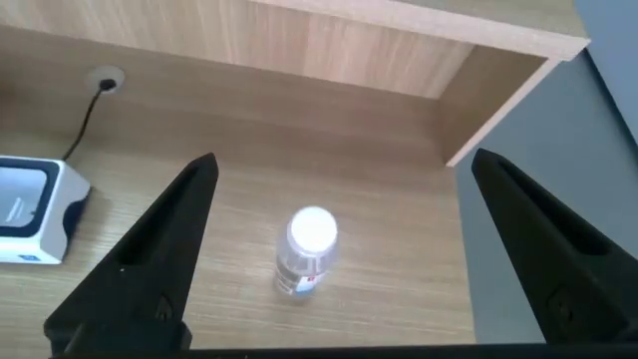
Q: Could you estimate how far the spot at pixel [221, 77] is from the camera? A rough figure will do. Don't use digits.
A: Fifty-seven centimetres
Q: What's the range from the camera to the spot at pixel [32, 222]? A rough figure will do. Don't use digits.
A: Thirty-six centimetres
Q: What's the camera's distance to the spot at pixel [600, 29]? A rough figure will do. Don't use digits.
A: One hundred ninety-two centimetres
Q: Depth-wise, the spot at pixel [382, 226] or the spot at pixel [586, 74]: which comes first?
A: The spot at pixel [382, 226]
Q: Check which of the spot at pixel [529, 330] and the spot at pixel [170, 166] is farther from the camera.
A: The spot at pixel [529, 330]
